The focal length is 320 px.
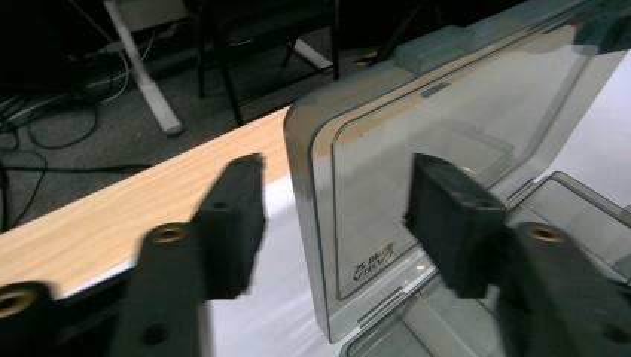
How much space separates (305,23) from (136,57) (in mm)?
781

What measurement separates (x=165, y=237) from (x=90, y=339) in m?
0.02

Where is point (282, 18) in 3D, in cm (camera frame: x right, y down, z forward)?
(-10.2, -48.5, 97.7)

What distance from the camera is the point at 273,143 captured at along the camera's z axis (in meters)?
0.33

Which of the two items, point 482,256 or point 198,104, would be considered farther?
point 198,104

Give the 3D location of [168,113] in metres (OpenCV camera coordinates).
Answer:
(-0.590, -0.260, 1.297)

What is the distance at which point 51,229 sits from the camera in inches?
10.38

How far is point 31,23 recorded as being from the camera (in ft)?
3.82

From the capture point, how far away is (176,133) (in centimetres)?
125.9

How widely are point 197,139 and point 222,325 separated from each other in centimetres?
115.1

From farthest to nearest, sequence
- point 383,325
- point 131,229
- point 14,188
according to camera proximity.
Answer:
point 14,188, point 131,229, point 383,325

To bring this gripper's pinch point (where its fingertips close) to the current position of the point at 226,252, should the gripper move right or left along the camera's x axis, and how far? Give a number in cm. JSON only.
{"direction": "left", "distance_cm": 3.1}

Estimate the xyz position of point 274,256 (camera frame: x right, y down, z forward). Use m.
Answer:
(-0.029, 0.055, 0.228)

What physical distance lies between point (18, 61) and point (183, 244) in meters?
1.69

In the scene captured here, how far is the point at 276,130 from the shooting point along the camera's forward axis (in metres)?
0.34

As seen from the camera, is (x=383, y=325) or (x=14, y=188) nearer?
(x=383, y=325)

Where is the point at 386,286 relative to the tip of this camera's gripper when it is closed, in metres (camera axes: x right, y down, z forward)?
(0.028, 0.056, 0.061)

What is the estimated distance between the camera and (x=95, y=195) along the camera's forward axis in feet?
0.94

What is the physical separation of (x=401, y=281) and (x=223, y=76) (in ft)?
3.15

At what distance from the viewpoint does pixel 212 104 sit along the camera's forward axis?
4.532 feet

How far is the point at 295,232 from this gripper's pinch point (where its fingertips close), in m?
0.14

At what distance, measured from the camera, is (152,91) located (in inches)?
54.82

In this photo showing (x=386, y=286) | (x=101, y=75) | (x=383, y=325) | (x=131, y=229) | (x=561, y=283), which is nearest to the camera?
(x=561, y=283)

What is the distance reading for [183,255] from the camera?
65 mm

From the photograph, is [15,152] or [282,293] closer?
[282,293]

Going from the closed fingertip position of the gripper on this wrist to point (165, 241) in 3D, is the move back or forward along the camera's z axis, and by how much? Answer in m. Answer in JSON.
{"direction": "back", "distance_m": 0.042}

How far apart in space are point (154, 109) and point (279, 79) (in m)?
0.56
